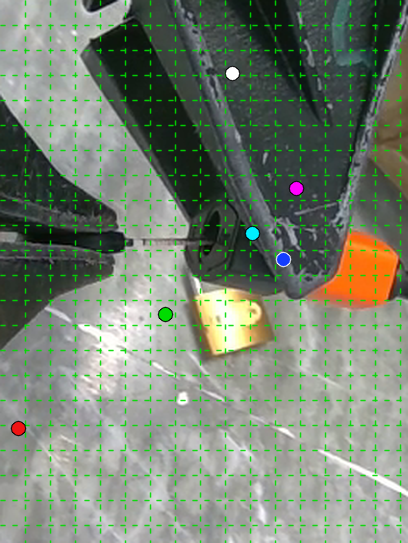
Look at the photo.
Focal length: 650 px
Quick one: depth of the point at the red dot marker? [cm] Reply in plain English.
Around 27.9 cm.
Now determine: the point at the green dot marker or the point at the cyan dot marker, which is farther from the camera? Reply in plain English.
The point at the green dot marker, it's more distant.
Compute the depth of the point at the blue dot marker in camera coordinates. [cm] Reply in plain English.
13.7 cm, roughly.
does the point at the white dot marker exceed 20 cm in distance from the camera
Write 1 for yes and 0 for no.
0
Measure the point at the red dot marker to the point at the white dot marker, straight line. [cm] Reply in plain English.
Best guess: 20.4 cm.
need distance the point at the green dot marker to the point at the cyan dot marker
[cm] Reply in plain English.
Best guess: 18.9 cm.
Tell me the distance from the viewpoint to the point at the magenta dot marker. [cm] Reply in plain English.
The point at the magenta dot marker sits about 13.6 cm away.
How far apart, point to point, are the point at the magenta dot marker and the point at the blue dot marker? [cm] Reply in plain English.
approx 1.5 cm
